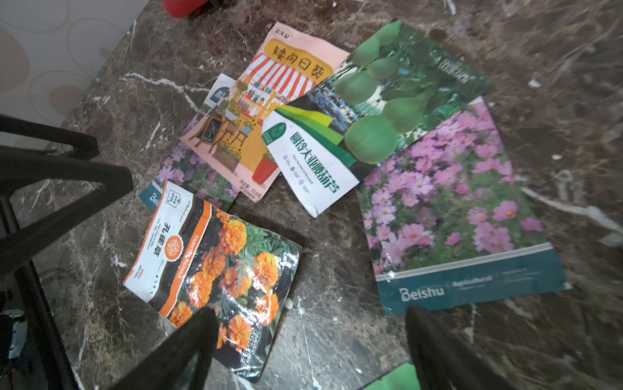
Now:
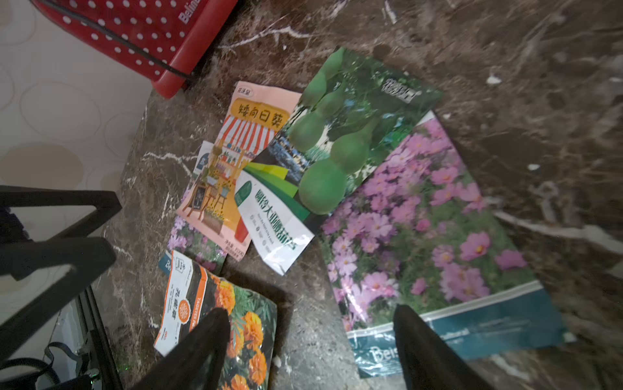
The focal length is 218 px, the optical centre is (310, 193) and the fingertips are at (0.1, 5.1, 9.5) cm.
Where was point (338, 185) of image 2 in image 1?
[389, 141]
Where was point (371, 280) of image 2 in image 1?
[408, 230]
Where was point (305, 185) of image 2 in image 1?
[352, 135]
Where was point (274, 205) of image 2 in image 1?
[314, 149]
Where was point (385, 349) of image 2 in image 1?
[414, 291]
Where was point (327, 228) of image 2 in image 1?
[368, 180]
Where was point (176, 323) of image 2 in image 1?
[160, 260]
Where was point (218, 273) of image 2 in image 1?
[226, 212]
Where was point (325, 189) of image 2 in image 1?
[375, 142]
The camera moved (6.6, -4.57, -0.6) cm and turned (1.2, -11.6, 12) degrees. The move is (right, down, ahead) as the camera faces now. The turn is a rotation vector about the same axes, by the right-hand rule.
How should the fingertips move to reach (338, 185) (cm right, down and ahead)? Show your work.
In image 1: (389, 141)
Lens distortion: small
With the camera's turn undone = (389, 141) rotated by (-1.2, 11.6, -12) degrees = (429, 120)
Shift in x = 429 − 338 = 91 px
Pixels from centre = 429 − 310 = 119 px
Depth = (focal length × move right − pixels from centre × move ahead) ÷ shift = (218 × 6.6 − 119 × (-0.6)) ÷ 91 = (1438.8 − (-71.4)) ÷ 91 = 1510.2 ÷ 91 = 16.6 cm
Right of the camera = (x − centre x) × depth ÷ focal length = (338 − 310) × 16.6 ÷ 218 = 2.1 cm
Down from the camera = (y − centre y) × depth ÷ focal length = (185 − 193) × 16.6 ÷ 218 = -0.6 cm
From the fingertips = (right, down, depth) − fingertips = (2.1, -0.6, 16.6) − (0.1, 5.1, 9.5) = (2.0, -5.7, 7.1) cm
Between the fingers? no
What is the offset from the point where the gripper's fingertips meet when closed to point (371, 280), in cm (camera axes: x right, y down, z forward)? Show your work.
In image 1: (408, 230)
Lens distortion: small
With the camera's turn undone = (408, 230) rotated by (-1.2, 11.6, -12) degrees = (475, 211)
Shift in x = 475 − 371 = 104 px
Pixels from centre = 475 − 310 = 165 px
Depth = (focal length × move right − pixels from centre × move ahead) ÷ shift = (218 × 6.6 − 165 × (-0.6)) ÷ 104 = (1438.8 − (-99)) ÷ 104 = 1537.8 ÷ 104 = 14.8 cm
Right of the camera ≈ 4.1 cm
Down from the camera ≈ 5.5 cm
From the fingertips = (right, down, depth) − fingertips = (4.1, 5.5, 14.8) − (0.1, 5.1, 9.5) = (4.0, 0.4, 5.3) cm
Between the fingers? no
